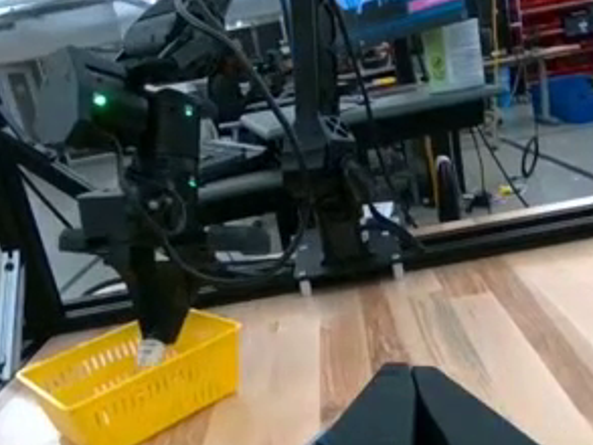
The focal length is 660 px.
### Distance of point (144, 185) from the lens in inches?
About 20.5in

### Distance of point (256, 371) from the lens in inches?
About 22.8in

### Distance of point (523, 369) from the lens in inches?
About 18.9in

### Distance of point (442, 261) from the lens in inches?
About 29.7in

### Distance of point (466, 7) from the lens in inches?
About 41.1in

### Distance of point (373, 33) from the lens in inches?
About 50.6in

